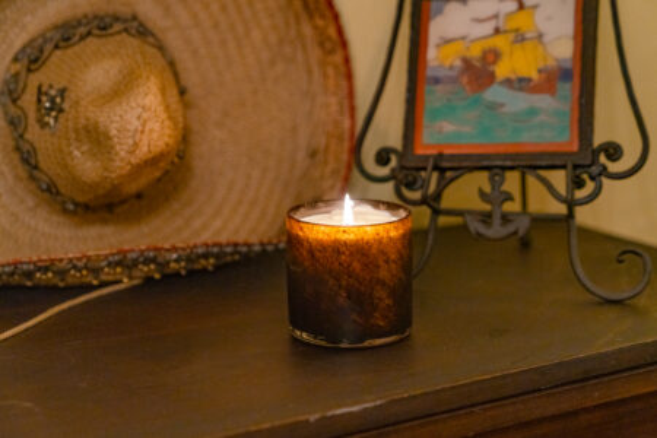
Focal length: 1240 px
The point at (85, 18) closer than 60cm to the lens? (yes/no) No
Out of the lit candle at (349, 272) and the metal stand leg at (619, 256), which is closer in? The lit candle
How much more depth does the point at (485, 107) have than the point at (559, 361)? 20.1cm
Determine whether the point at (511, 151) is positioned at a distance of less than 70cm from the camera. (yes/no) No
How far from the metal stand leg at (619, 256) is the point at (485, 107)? 16.9cm
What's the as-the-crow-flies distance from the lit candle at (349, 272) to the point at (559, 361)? 15.7cm
